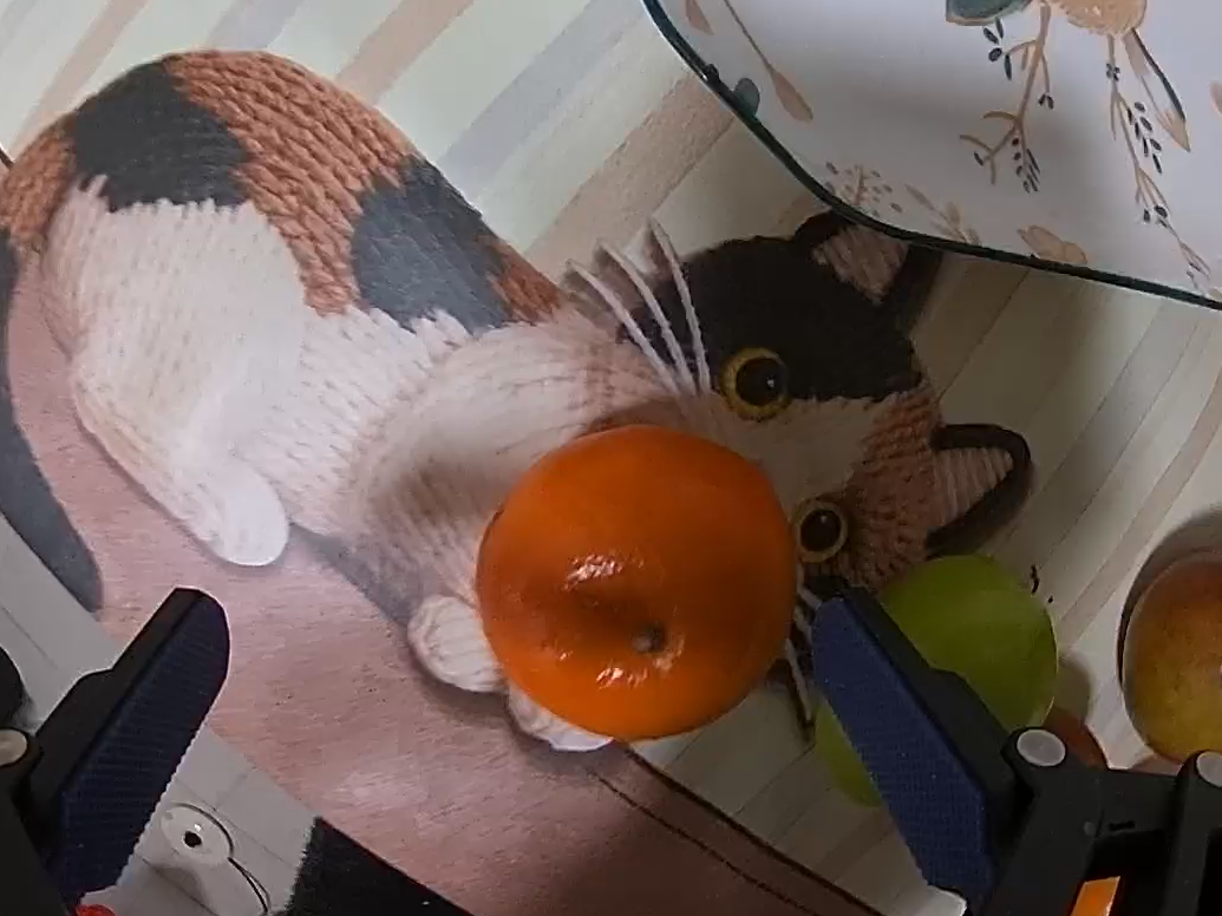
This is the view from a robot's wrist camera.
1. Which horizontal direction in the frame leads the orange at column 635, row 581 to the green apple?
Right.
2. Fingers open to 0.03 m. Is the orange at column 635, row 581 too wide for them?
Yes.
